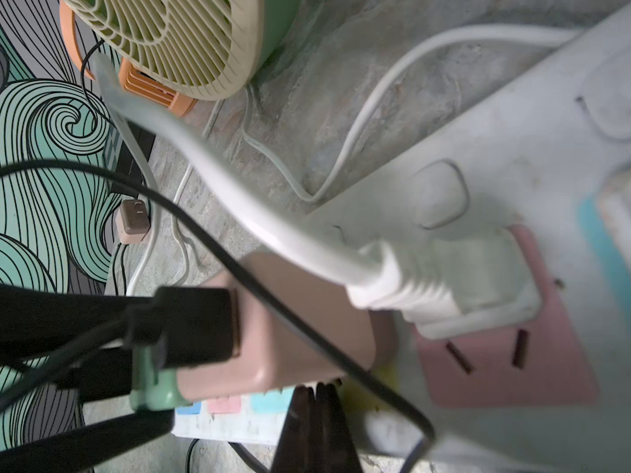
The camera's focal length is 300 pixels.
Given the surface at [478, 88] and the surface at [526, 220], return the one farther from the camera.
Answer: The surface at [478, 88], it's more distant.
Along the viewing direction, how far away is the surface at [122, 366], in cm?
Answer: The camera is 10.8 centimetres from the surface at [122, 366].
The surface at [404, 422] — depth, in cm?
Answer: Its depth is about 9.1 centimetres.
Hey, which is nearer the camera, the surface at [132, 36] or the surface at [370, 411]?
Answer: Going with the surface at [370, 411].
